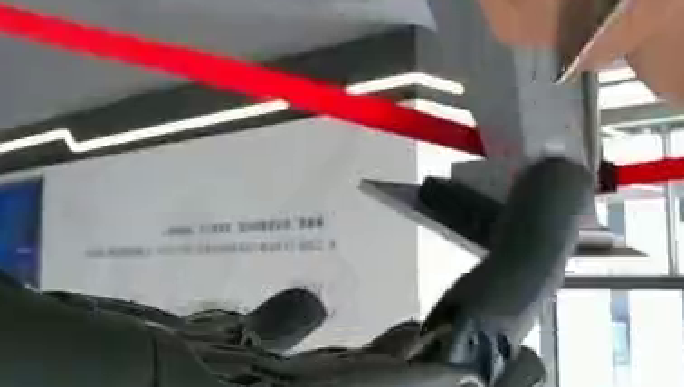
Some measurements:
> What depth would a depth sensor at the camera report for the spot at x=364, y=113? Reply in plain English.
The spot at x=364, y=113 sits about 3.8ft away.
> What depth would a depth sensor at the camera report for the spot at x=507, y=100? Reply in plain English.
The spot at x=507, y=100 sits about 4.3ft away.
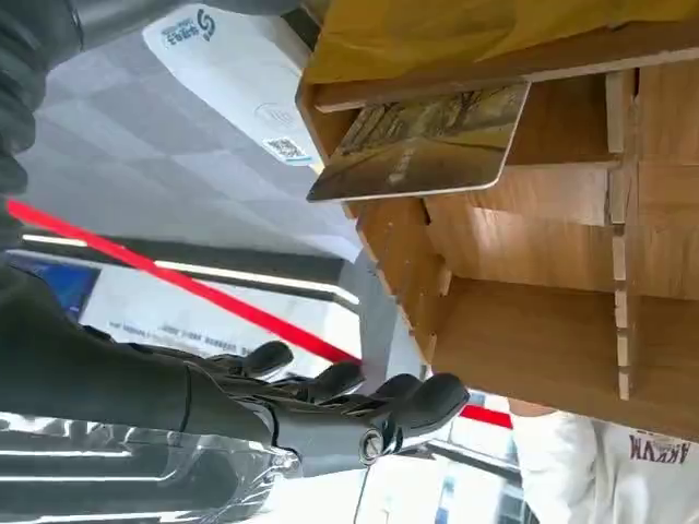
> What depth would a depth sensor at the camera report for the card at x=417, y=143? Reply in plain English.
The card at x=417, y=143 sits about 0.4ft away.
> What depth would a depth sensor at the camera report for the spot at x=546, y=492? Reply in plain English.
The spot at x=546, y=492 sits about 2.2ft away.
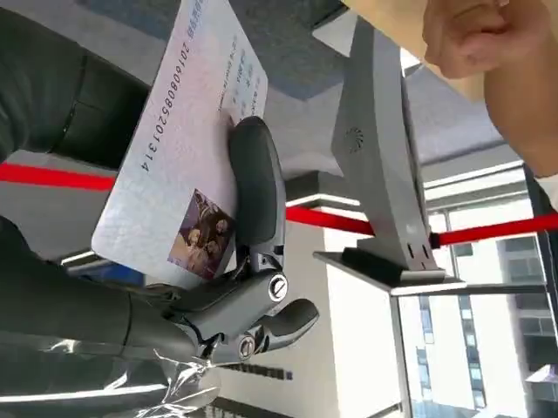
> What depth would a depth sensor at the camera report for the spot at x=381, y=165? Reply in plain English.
The spot at x=381, y=165 sits about 4.2ft away.
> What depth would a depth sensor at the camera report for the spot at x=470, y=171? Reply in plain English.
The spot at x=470, y=171 sits about 11.1ft away.
